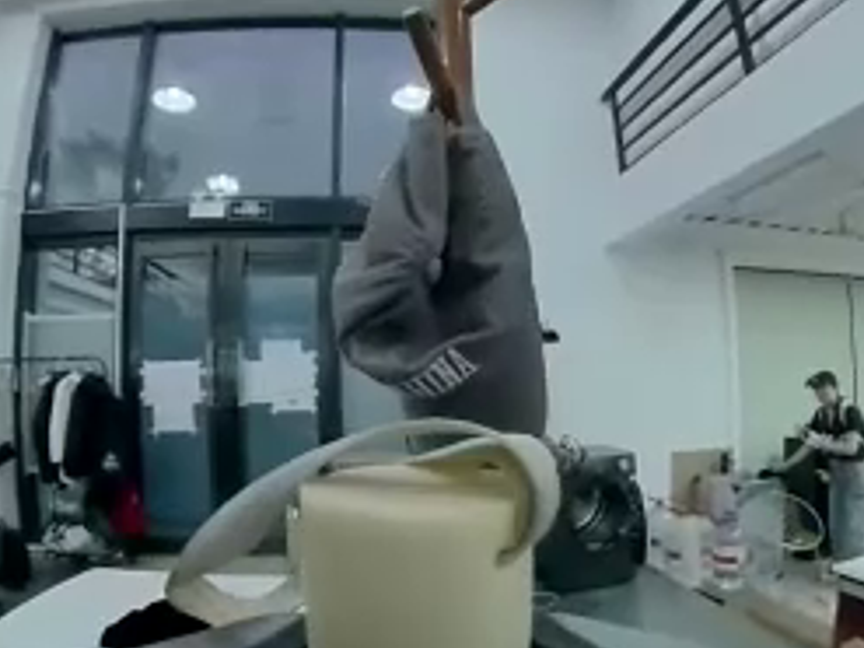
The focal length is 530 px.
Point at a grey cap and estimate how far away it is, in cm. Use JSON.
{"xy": [435, 295], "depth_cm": 32.9}
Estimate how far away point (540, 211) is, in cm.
373.4
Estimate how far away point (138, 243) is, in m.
3.631
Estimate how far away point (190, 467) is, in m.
3.634
